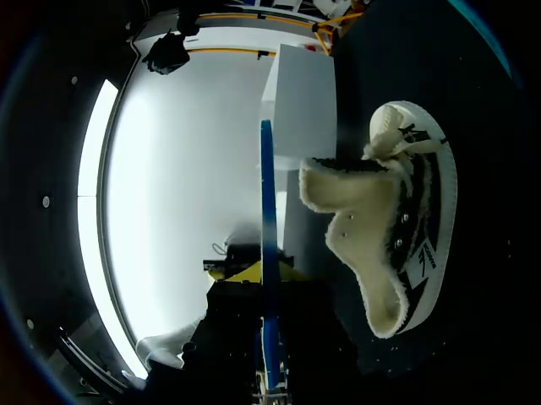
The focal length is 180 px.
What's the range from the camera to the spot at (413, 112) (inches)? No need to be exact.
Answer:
The spot at (413, 112) lies at roughly 4 in from the camera.
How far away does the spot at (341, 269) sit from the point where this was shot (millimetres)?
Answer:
The camera sees the spot at (341, 269) at a depth of 306 mm.
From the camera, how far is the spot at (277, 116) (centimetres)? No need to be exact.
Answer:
The range from the camera to the spot at (277, 116) is 32 cm.
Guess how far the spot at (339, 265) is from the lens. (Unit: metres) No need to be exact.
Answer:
The camera sees the spot at (339, 265) at a depth of 0.32 m.
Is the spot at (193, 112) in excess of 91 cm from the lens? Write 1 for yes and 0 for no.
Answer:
1
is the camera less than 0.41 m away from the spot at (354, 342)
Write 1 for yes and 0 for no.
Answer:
1
